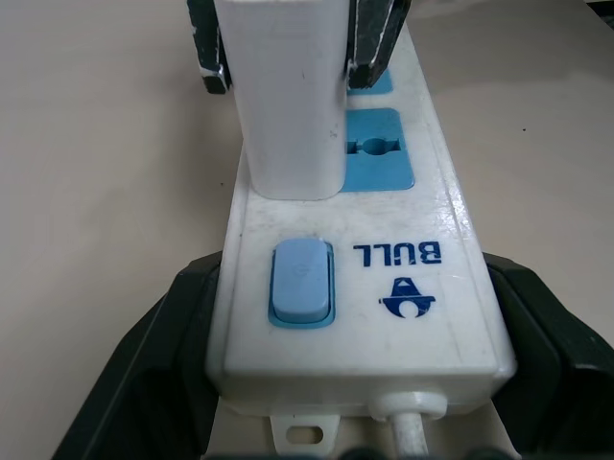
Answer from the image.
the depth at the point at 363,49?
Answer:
Around 67 mm.
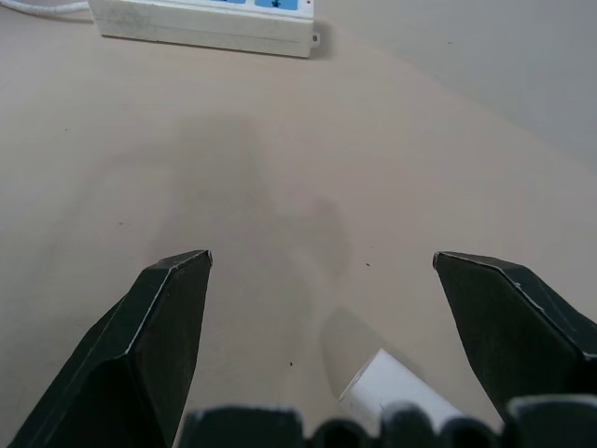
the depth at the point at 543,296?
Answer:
Around 67 mm.
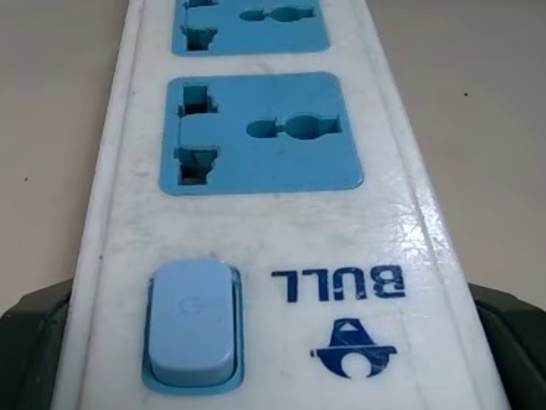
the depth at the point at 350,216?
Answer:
Around 87 mm.
